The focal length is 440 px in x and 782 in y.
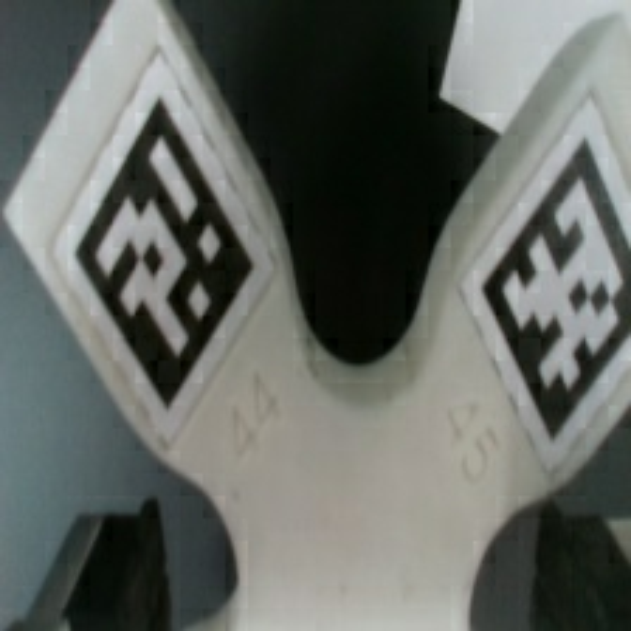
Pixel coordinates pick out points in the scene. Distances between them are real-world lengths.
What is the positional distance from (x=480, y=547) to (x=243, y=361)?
1.79 inches

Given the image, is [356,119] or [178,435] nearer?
[178,435]

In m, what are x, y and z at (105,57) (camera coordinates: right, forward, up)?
(-0.032, 0.066, 0.021)

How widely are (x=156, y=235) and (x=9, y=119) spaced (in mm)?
64

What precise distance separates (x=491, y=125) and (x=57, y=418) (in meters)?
0.12

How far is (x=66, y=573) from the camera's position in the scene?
0.227 ft

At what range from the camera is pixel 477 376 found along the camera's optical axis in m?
0.07

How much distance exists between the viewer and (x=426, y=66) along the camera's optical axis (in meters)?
0.10

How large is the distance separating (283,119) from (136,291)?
0.05 meters

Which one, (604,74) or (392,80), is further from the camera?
(392,80)

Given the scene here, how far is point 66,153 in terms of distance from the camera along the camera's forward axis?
0.07 m

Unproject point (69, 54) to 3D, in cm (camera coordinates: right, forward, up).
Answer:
(-5.9, 10.5, 3.4)

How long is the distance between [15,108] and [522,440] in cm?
11.8

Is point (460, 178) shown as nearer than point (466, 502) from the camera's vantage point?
No

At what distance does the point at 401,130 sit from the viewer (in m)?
0.11

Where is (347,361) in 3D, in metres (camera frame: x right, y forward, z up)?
(0.007, 0.114, -0.007)

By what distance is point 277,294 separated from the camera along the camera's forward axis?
0.07m

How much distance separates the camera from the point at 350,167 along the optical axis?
10.8 cm

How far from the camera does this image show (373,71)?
105 mm

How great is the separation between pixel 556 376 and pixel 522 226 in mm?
16

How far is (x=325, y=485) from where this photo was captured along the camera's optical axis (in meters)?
0.08
